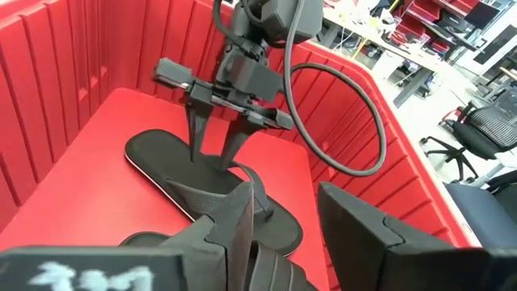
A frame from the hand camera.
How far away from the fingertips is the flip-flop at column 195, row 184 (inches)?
11.2
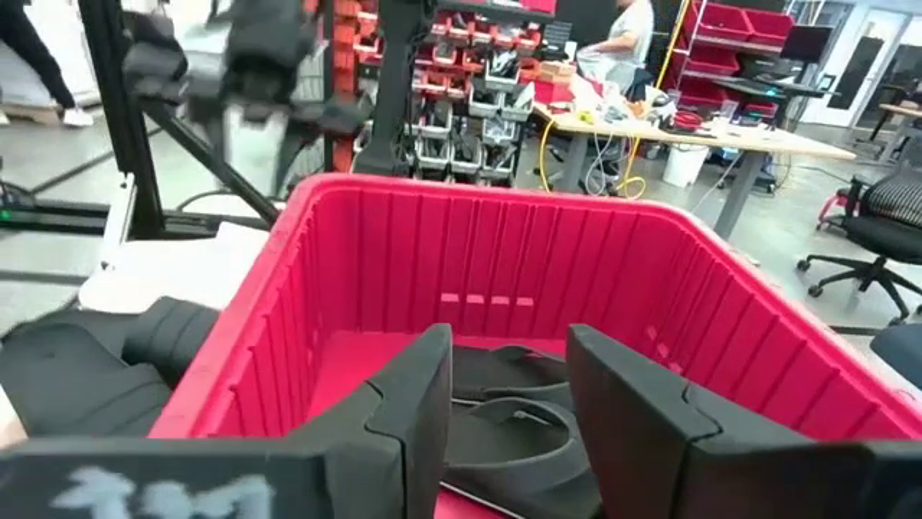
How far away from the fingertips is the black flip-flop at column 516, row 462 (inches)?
13.8
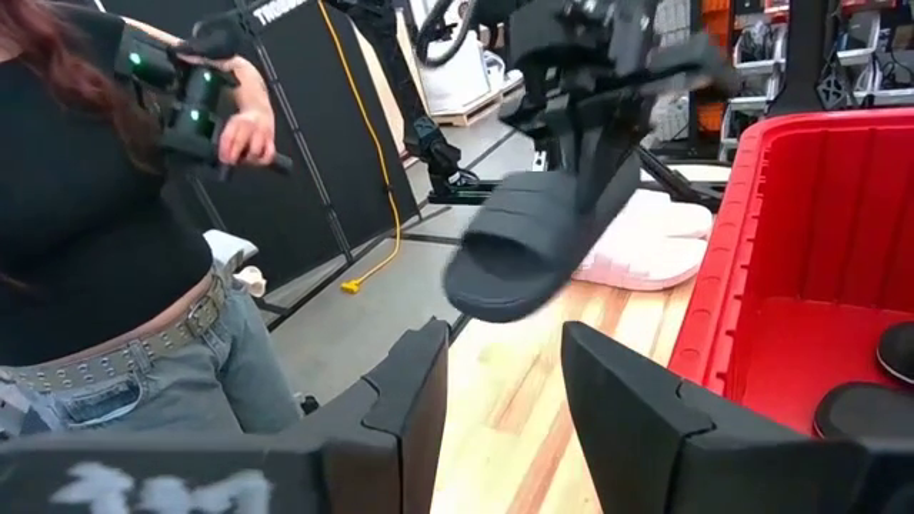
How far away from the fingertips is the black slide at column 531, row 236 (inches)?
9.1
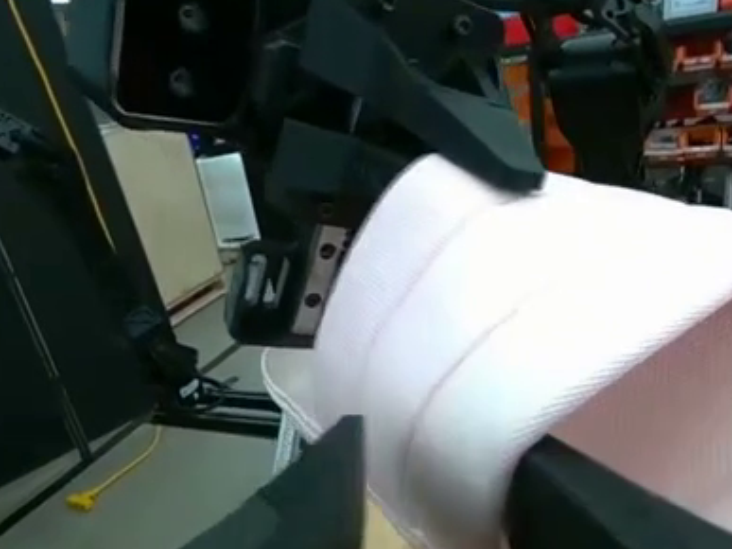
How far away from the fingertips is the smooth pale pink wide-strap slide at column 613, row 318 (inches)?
1.5
